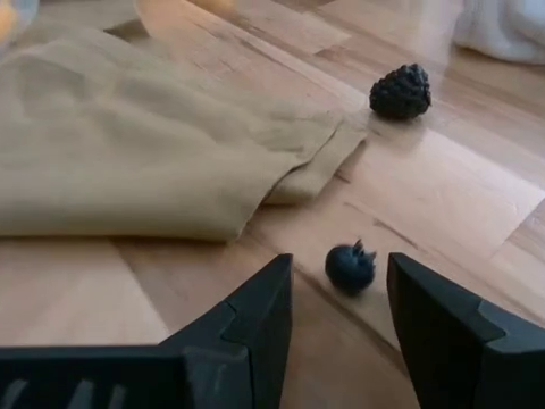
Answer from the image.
Prompt: How far off is the small dark berry at (x=349, y=267) from whoever took this picture? I need it in centimeters. No need to be exact. Leave out the unit.
Response: 11

Prompt: How far off is the dark blackberry at (x=400, y=91) from whoever took this picture? I need it in centimeters. No need to be exact. Leave out the unit.
Response: 15

Prompt: How far off is the spot at pixel (x=441, y=82) from whoever took this picture? I need it in centimeters. No need to be exact. Leave out the unit.
Response: 18

Prompt: How far off is the spot at pixel (x=330, y=134) from whoever took this picture? I need it in centimeters. No need to be exact. Leave out the unit.
Response: 15

Prompt: How far off is the spot at pixel (x=508, y=275) from whoever took this picture? I need it in centimeters. No need to be exact. Leave out the unit.
Response: 11

